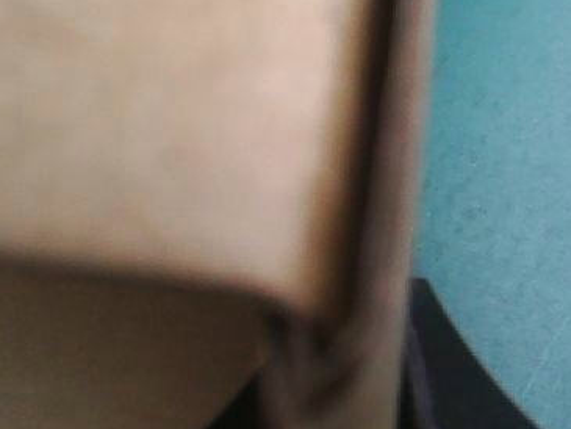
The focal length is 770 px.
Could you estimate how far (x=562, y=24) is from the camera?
24.6cm

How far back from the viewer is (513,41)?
0.811 ft

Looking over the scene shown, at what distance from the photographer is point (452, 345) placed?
0.098 metres

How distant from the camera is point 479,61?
24.7 centimetres

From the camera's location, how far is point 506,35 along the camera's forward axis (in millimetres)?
248

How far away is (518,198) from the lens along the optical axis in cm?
23.1

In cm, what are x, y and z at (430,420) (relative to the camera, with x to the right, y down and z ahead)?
(1.5, 2.1, 8.2)

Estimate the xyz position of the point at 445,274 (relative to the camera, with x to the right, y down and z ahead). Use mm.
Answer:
(47, 18, 228)

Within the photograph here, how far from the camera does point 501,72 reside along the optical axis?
24.4 centimetres

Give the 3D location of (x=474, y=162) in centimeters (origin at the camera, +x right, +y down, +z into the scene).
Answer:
(5.9, -1.6, 23.7)

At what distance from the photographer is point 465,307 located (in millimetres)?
224

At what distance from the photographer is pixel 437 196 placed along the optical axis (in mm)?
236
